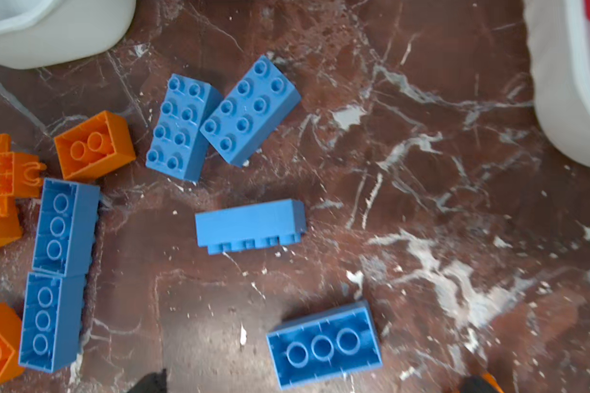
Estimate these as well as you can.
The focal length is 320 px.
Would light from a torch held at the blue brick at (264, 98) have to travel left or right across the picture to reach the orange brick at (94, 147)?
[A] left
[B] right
A

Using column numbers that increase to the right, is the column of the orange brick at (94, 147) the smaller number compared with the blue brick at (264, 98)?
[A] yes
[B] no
A

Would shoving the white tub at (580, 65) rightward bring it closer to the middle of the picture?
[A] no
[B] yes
A

